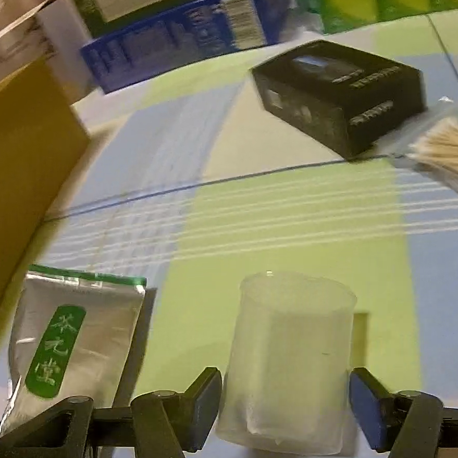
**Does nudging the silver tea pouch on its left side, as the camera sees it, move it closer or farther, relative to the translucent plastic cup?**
Closer.

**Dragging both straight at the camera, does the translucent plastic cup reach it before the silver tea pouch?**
Yes.

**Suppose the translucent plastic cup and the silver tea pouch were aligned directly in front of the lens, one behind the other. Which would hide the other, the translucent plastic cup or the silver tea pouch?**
The translucent plastic cup.

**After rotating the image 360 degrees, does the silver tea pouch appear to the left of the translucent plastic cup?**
Yes.

